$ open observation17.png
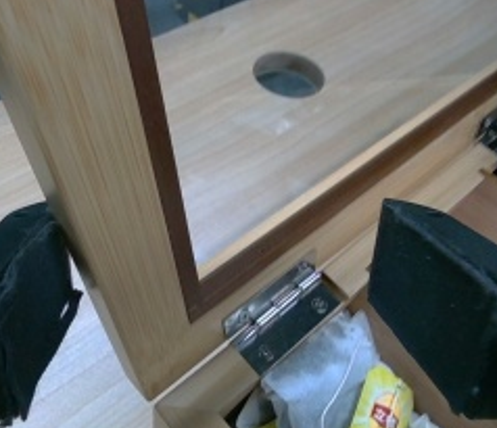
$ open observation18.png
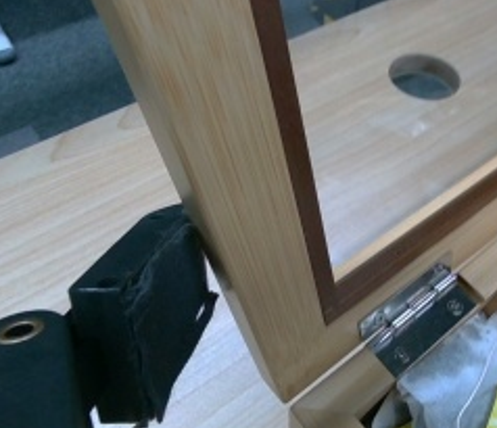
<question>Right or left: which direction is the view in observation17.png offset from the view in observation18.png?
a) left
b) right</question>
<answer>b</answer>
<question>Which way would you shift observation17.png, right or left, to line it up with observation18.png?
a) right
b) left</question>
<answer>a</answer>
